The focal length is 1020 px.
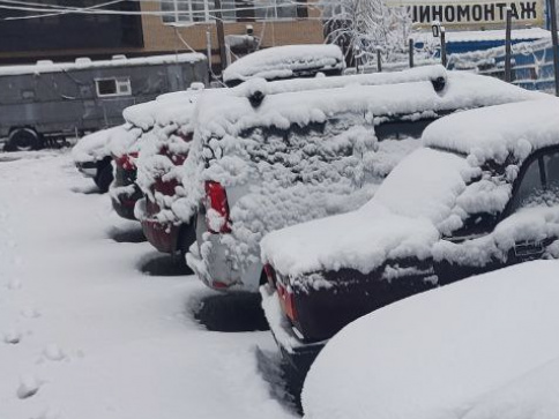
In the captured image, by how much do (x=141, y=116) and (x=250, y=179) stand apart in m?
4.87

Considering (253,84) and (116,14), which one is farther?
(116,14)

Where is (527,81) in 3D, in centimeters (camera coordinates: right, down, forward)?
(393, -206, 1597)

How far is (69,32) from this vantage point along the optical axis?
52268mm

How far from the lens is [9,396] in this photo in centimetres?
678

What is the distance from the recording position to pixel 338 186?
7.30 meters

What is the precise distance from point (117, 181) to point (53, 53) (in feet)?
134

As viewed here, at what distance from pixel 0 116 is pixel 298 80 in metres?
33.0

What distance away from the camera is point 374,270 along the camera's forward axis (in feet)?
17.6

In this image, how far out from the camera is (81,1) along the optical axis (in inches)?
2058

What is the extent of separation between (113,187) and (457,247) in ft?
28.0

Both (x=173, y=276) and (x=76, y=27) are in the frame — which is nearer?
(x=173, y=276)

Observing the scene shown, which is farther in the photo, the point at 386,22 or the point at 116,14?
the point at 116,14

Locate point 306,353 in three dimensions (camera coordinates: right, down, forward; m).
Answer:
(0.15, 0.78, 5.50)

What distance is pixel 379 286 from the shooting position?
5.38 meters

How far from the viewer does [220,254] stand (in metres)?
7.43

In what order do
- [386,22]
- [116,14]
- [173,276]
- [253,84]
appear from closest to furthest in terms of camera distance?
[253,84] < [173,276] < [386,22] < [116,14]

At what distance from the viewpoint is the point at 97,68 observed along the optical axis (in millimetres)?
40019

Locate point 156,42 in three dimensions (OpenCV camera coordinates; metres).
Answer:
(-6.18, -8.59, 54.97)

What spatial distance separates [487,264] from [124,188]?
8.02 meters

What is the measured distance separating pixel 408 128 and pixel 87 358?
286cm

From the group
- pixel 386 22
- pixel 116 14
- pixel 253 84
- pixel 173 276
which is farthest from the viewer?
pixel 116 14

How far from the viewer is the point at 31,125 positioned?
132ft
